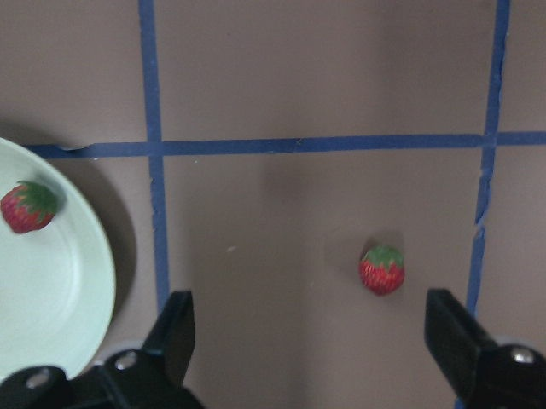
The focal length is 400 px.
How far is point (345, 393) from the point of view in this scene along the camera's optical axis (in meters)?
0.32

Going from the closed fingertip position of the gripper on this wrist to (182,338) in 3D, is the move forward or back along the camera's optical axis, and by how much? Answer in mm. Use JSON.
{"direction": "back", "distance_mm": 30}

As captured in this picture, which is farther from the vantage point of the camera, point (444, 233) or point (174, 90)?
point (444, 233)

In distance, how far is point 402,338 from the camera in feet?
1.04

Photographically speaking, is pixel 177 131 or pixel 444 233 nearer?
pixel 177 131

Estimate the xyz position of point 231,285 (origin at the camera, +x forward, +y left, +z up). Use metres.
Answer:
(0.298, 0.036, -0.062)

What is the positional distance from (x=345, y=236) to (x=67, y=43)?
229 mm

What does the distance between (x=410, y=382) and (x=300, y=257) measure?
14.2 centimetres

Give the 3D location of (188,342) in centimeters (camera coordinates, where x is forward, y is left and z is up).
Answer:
(13.8, 3.2, -4.8)

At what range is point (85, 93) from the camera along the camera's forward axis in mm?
264

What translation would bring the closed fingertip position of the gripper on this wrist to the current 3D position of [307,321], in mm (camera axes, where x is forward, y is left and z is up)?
(149, -10, -53)

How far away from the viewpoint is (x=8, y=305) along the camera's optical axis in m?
0.28

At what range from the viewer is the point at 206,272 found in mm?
294

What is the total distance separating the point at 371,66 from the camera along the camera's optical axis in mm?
271

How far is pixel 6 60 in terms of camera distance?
0.843 ft

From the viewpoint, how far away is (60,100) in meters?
0.26

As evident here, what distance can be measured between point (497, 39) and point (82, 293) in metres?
0.34

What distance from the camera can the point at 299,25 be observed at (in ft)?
0.86

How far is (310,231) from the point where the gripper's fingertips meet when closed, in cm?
13.6

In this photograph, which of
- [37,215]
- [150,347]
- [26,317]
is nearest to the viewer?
[150,347]

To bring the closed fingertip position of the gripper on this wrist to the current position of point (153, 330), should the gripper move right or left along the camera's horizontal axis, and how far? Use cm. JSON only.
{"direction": "left", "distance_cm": 4.9}

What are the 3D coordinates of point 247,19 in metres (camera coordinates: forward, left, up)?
(0.261, 0.021, 0.121)

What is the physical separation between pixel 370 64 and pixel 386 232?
120 mm

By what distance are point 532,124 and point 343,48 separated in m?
0.15

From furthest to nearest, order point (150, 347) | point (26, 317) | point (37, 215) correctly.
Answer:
point (26, 317)
point (37, 215)
point (150, 347)

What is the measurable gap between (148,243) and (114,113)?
3.65 inches

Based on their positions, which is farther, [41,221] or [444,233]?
[444,233]
